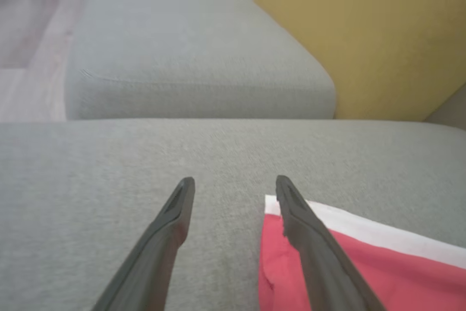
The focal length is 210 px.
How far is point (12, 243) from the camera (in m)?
0.116
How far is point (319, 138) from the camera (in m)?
0.263
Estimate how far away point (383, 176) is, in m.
0.232
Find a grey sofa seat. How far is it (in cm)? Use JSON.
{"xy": [175, 58], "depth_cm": 34.5}
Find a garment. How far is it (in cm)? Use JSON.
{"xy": [426, 274], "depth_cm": 13.2}
